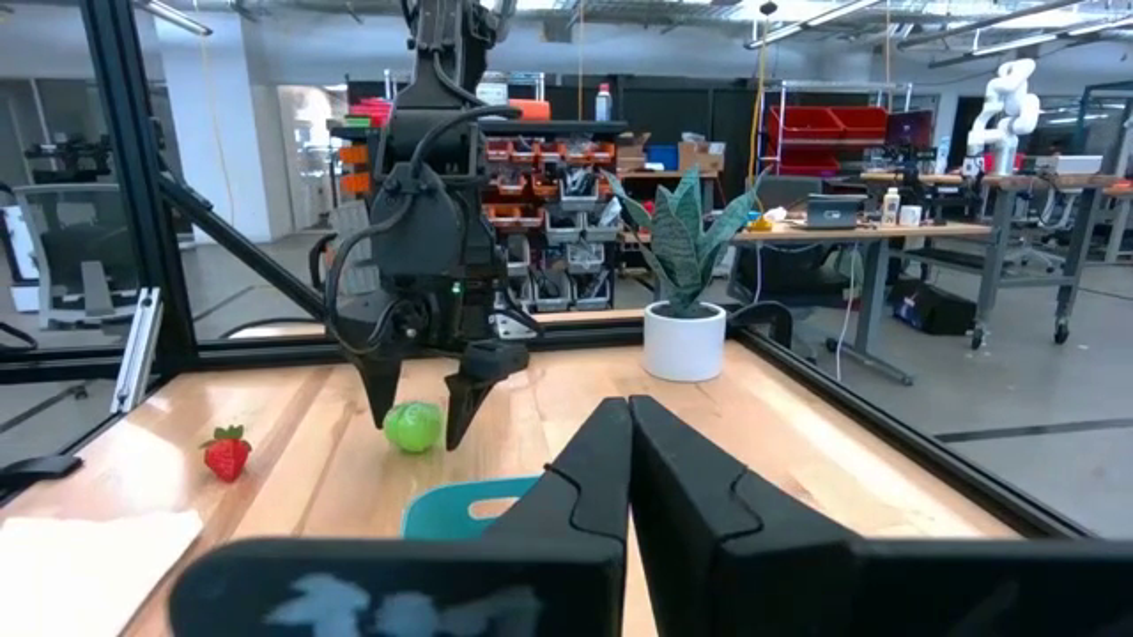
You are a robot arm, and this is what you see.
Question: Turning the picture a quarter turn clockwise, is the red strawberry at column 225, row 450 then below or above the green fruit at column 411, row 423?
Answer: above

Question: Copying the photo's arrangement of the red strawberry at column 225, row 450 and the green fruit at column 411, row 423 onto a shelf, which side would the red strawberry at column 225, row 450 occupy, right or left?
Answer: left

